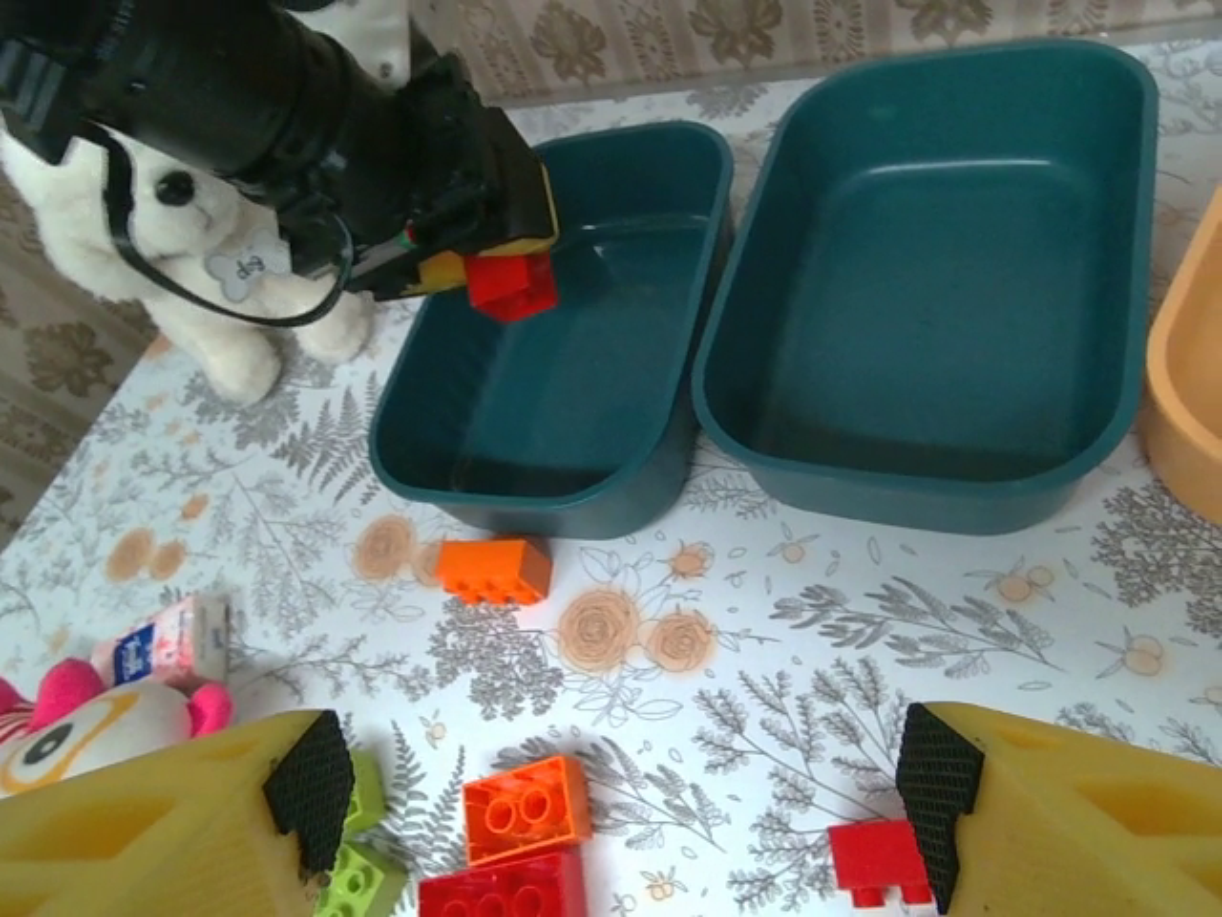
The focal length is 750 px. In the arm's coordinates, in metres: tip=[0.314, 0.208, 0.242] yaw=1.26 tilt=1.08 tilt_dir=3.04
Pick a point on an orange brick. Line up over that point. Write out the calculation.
Orange brick: pixel (503, 572)
Spot straight below the gripper: (836, 874)
Gap right in the picture ≈ -0.129 m
Gap up in the picture ≈ 0.132 m
Picture right, in the arm's axes = (cos(yaw), sin(yaw)) = (cos(1.26), sin(1.26)) = (0.306, 0.952)
Picture up, in the arm's axes = (-sin(yaw), cos(yaw)) = (-0.952, 0.306)
Move = gap right · picture right + gap up · picture up = -0.129 · (0.306, 0.952) + 0.132 · (-0.952, 0.306) = (-0.165, -0.082) m
Goal = tip + move = (0.314, 0.208) + (-0.165, -0.082) = (0.149, 0.126) m
Distance to move = √((-0.165)² + (-0.082)²) = 0.184 m
Lined up before the move (within 0.02 m)? 0.184 ≥ 0.02, so no
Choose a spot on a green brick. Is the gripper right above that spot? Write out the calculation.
Green brick: pixel (367, 807)
Spot straight below the gripper: (836, 874)
Gap right in the picture ≈ -0.202 m
Gap up in the picture ≈ 0.037 m
Picture right, in the arm's axes = (cos(yaw), sin(yaw)) = (cos(1.26), sin(1.26)) = (0.306, 0.952)
Picture up, in the arm's axes = (-sin(yaw), cos(yaw)) = (-0.952, 0.306)
Move = gap right · picture right + gap up · picture up = -0.202 · (0.306, 0.952) + 0.037 · (-0.952, 0.306) = (-0.097, -0.181) m
Goal = tip + move = (0.314, 0.208) + (-0.097, -0.181) = (0.217, 0.027) m
Distance to move = √((-0.097)² + (-0.181)²) = 0.205 m
Lined up (within 0.02 m)? 0.205 ≥ 0.02, so no
